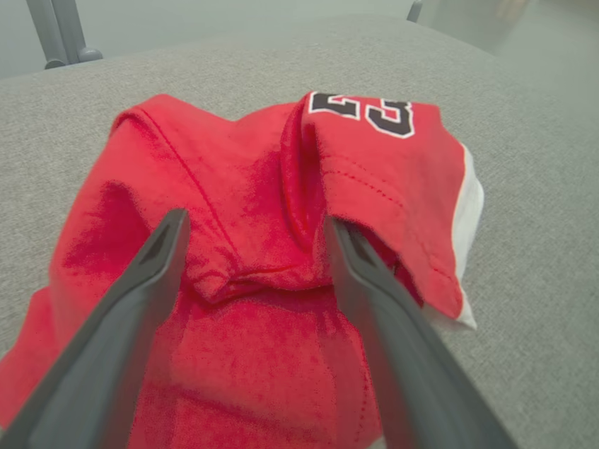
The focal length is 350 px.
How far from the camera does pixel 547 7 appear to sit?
238.3 centimetres

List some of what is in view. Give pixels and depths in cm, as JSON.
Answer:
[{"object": "crumpled red garment", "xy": [218, 164], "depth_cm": 11.2}]

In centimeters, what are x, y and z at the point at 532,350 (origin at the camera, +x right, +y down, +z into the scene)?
(11.5, 6.2, 19.0)

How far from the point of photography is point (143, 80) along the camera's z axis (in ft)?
0.893

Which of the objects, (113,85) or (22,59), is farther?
(22,59)

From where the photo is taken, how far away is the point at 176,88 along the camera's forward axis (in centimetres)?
26.6

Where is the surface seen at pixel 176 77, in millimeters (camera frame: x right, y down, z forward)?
(-106, -128, 280)

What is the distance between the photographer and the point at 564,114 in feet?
1.225

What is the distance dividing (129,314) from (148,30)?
70.9 centimetres

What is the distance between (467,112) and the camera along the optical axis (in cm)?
32.4

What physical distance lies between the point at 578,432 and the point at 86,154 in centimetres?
29.4

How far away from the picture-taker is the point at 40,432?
48mm

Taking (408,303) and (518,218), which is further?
(518,218)

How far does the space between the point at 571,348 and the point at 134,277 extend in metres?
0.222

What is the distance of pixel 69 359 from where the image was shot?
5.8 cm

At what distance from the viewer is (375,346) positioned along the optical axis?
2.93 inches

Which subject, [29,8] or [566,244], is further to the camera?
[29,8]

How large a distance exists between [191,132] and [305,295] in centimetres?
6.7
